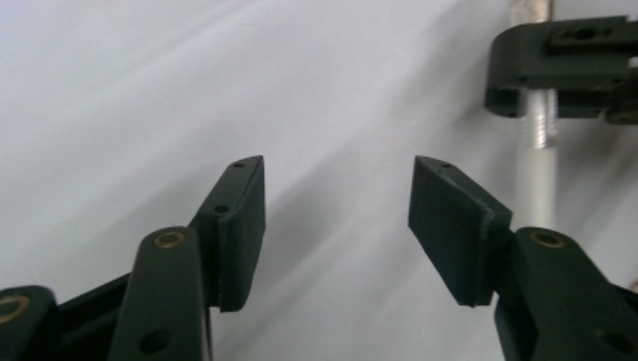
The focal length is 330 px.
what is distance of the pen at (541, 149) to the camera
1: 0.049 m
2: 0.076 m
3: 0.117 m
3
what is distance of pixel (39, 220) to the camera
1: 0.054 m
2: 0.117 m
3: 0.025 m
4: 0.254 m
2
what is distance of pixel (432, 106) to the camera
1: 0.321 m
2: 0.046 m
3: 0.088 m
4: 0.168 m
4
